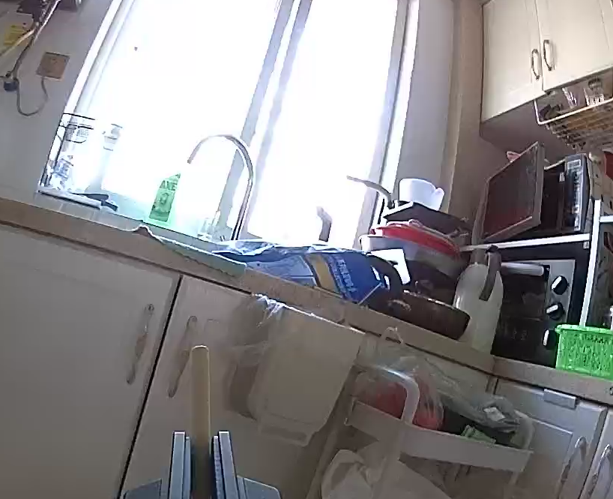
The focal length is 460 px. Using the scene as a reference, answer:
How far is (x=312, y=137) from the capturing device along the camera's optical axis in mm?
1627

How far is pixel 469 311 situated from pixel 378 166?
28.31 inches

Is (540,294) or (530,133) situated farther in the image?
(530,133)

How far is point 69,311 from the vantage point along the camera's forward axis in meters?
0.70

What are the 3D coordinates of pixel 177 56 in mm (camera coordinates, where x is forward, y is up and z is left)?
(1492, 694, 413)

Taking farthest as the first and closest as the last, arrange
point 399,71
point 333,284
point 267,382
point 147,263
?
point 399,71
point 333,284
point 147,263
point 267,382

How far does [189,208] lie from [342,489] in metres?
0.97

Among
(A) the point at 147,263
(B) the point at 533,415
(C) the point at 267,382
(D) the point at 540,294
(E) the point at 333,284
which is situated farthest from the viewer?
(D) the point at 540,294

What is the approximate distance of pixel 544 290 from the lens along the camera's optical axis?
3.730 ft

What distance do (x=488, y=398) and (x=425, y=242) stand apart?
0.54 m

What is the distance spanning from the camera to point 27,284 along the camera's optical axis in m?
0.68

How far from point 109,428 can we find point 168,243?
0.34 meters

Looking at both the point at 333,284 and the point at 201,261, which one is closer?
the point at 201,261

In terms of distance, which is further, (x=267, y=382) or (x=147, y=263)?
(x=147, y=263)

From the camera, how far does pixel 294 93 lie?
1.63 metres

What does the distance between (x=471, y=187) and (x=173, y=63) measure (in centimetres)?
113.0

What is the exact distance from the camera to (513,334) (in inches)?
46.84

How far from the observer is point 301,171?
159.4cm

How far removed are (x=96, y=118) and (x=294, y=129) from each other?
675 mm

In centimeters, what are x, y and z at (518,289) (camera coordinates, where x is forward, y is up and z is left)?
(124.2, -8.7, -62.3)

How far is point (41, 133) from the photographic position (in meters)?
1.20

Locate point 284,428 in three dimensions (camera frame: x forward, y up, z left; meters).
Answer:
(0.697, -0.281, 0.029)

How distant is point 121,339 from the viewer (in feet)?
2.39
